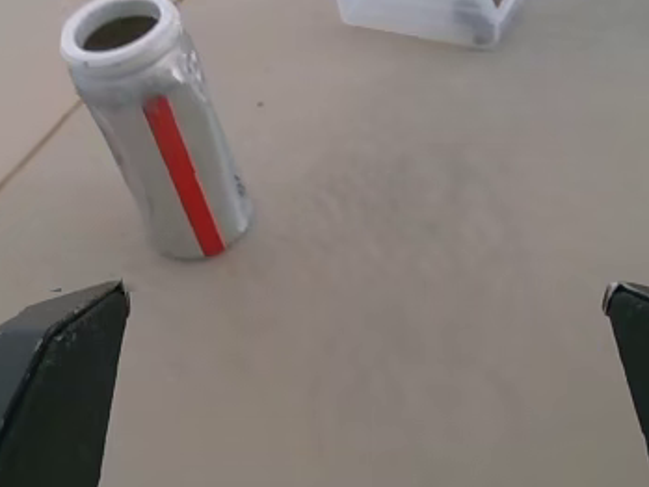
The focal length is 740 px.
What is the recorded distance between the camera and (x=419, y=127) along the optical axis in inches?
13.64

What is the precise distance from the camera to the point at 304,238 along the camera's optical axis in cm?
31.9

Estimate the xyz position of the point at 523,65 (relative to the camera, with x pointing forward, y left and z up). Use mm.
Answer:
(356, -95, 85)

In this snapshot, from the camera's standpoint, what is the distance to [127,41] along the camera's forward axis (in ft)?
0.887

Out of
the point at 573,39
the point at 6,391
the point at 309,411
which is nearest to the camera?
the point at 6,391

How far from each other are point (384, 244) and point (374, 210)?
0.063ft

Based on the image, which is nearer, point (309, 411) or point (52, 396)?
point (52, 396)

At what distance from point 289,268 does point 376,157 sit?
2.78 inches

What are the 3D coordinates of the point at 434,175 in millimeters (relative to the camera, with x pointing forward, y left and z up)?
(327, -48, 30)

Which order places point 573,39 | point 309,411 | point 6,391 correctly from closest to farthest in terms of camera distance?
1. point 6,391
2. point 309,411
3. point 573,39

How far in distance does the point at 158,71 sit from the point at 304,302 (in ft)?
0.347

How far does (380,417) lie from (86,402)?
0.184 meters

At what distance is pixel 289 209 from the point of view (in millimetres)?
330

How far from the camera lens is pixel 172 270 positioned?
32.0 centimetres

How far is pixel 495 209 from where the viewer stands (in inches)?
12.13

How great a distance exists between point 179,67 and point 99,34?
35 mm

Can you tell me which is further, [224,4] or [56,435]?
[224,4]

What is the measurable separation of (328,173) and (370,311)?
0.261ft

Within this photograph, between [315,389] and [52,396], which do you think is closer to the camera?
[52,396]

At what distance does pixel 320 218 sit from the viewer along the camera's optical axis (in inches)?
12.74

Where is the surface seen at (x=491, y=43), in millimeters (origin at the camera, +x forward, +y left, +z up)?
(366, -82, 99)

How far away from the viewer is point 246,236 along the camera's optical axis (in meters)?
0.324

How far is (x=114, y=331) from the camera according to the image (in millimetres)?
97
